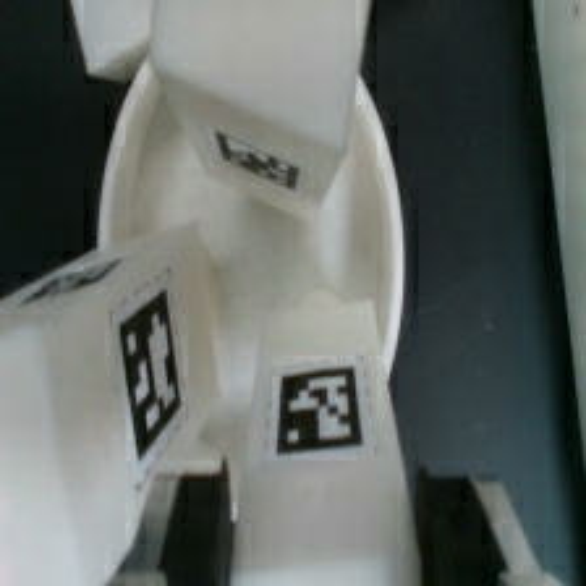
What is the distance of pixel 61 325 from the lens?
0.083 m

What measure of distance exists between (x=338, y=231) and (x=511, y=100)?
7.1cm

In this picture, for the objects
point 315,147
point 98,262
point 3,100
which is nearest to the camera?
point 315,147

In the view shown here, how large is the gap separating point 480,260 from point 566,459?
0.063 metres

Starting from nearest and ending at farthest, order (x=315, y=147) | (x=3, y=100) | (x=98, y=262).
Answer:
(x=315, y=147) < (x=98, y=262) < (x=3, y=100)

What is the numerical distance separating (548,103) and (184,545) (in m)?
0.150

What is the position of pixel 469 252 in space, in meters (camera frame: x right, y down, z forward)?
(0.068, -0.008, 0.163)

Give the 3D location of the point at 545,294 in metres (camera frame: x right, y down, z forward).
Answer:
(0.099, 0.001, 0.166)

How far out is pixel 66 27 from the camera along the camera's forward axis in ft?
0.495

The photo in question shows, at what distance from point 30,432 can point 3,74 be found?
0.109 m

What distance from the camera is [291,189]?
0.115 meters

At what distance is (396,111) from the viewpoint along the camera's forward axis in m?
0.156

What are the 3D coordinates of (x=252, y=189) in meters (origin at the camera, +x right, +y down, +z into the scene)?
(-0.014, -0.018, 0.132)

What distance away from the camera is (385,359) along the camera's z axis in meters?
0.140

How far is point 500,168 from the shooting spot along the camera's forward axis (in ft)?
0.524

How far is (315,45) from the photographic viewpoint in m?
0.067

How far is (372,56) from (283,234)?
5.0cm

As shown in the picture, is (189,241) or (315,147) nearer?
(315,147)

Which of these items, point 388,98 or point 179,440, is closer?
point 179,440

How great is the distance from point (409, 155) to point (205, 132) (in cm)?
9.2

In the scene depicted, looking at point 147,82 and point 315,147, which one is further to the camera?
point 147,82

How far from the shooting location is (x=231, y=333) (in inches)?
6.37

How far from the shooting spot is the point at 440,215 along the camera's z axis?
0.530 feet
